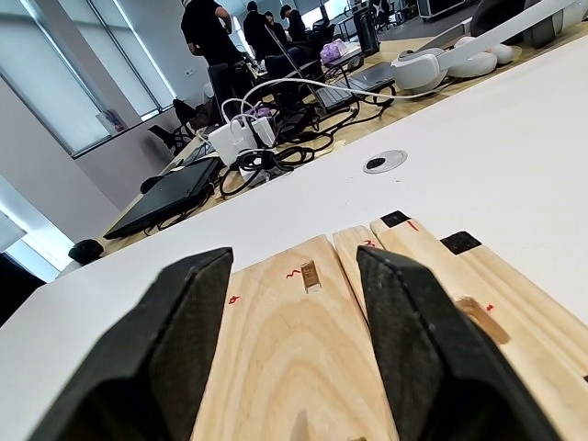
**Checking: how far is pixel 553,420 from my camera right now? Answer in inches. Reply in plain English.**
The distance from the camera to pixel 553,420 is 4.2 inches.

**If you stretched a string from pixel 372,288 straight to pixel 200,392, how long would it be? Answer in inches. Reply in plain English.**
The 3D distance between pixel 372,288 and pixel 200,392 comes to 2.2 inches.

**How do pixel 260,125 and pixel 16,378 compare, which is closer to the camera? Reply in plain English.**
Depth-wise, of pixel 260,125 and pixel 16,378, the nearer is pixel 16,378.

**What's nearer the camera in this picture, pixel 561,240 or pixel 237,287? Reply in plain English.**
Of pixel 561,240 and pixel 237,287, the shallower in depth is pixel 561,240.

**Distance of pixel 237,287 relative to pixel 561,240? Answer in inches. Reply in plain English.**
Measured point to point, pixel 561,240 and pixel 237,287 are 9.6 inches apart.

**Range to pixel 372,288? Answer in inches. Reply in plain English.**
From where the picture was taken, pixel 372,288 is about 3.4 inches away.

